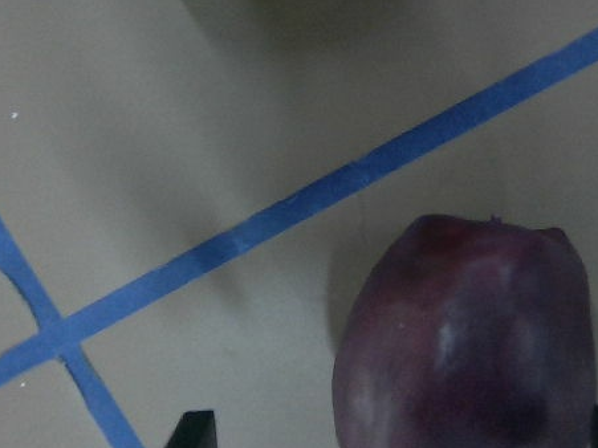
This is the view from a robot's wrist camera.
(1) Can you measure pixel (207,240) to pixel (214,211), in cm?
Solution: 1.0 cm
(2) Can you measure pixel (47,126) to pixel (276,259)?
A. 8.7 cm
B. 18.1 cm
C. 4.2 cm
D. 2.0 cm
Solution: A
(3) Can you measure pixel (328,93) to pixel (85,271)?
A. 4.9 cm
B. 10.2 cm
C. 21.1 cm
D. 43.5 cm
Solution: B
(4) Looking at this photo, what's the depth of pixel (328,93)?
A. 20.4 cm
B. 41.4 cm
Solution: A
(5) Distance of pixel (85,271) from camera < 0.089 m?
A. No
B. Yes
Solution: A
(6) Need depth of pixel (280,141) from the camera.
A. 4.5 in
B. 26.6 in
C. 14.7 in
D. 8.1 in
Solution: D
